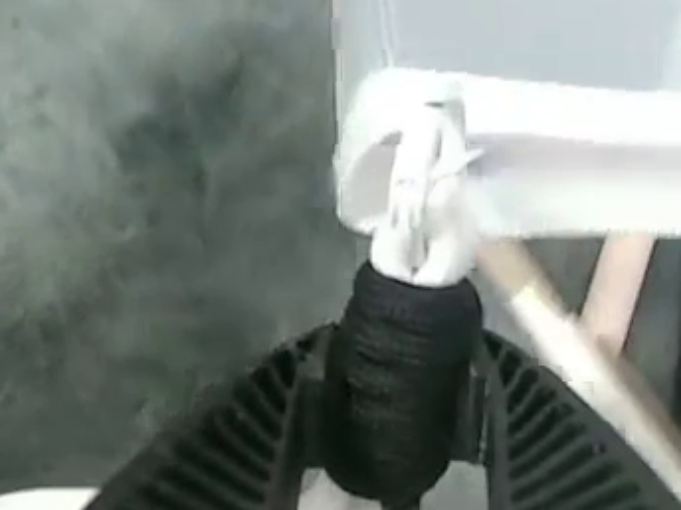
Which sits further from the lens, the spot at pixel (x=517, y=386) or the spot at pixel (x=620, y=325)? spot at pixel (x=620, y=325)
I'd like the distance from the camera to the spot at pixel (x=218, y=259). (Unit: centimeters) 23.5
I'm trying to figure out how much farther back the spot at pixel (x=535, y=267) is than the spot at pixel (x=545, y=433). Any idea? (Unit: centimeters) 11.9
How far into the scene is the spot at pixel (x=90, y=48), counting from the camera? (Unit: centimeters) 25.3
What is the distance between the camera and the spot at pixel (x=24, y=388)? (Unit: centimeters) 23.0
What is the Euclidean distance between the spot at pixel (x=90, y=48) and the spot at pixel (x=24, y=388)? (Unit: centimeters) 9.2
